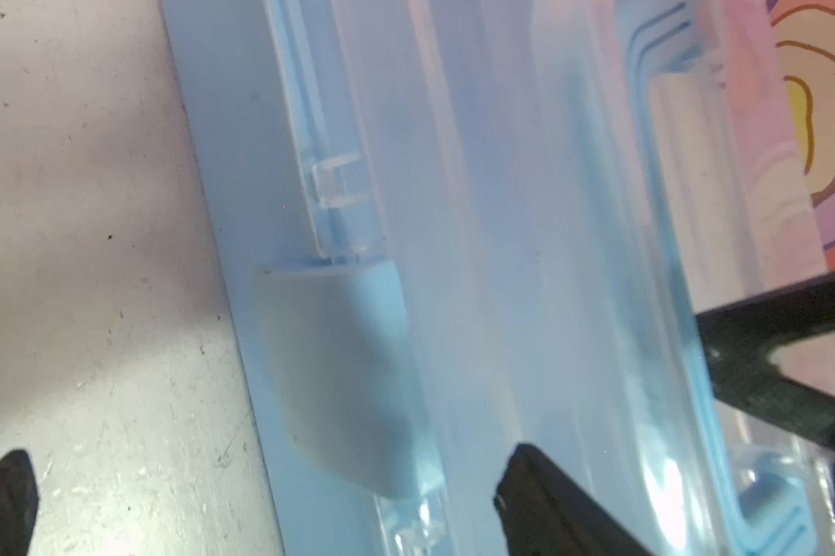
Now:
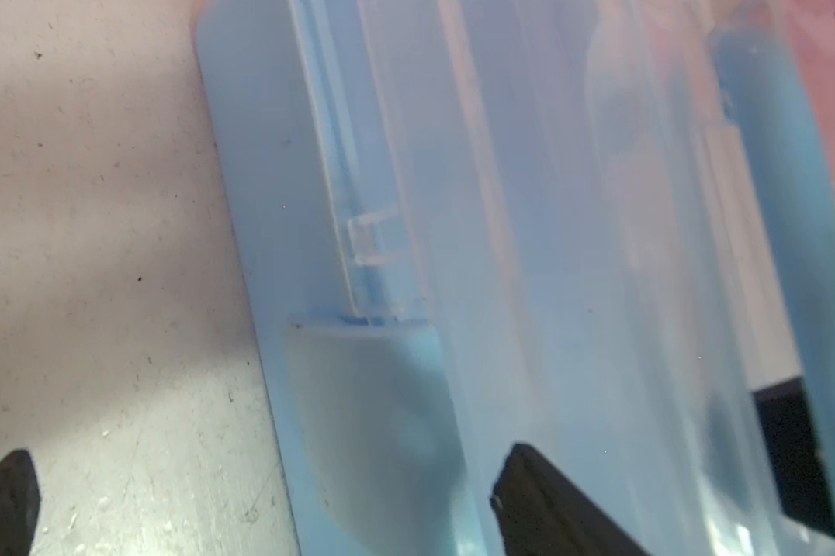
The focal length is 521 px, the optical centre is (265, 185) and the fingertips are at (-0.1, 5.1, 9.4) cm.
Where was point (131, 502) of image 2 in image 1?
[106, 448]
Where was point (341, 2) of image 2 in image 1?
out of view
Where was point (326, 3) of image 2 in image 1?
out of view
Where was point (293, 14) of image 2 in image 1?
out of view
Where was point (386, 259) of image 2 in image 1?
[350, 201]
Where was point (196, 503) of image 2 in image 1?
[170, 450]
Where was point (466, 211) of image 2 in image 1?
[416, 157]
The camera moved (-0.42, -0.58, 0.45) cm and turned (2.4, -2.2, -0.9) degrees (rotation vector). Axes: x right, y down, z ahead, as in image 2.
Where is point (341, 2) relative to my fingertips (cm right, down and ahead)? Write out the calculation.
In image 1: out of view, so can't triangulate
Depth: about 11.9 cm
Right of the camera: about 1.7 cm
Down from the camera: about -3.9 cm
From the fingertips = (right, down, depth) - fingertips = (1.7, -3.9, 11.9) - (-0.1, 5.1, 9.4) = (1.8, -9.0, 2.5) cm
Between the fingers? no
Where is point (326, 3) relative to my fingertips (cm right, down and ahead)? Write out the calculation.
In image 1: out of view, so can't triangulate
Depth: about 12.0 cm
Right of the camera: about 1.4 cm
Down from the camera: about -3.9 cm
From the fingertips = (right, down, depth) - fingertips = (1.4, -3.9, 12.0) - (-0.1, 5.1, 9.4) = (1.5, -9.0, 2.6) cm
Between the fingers? no
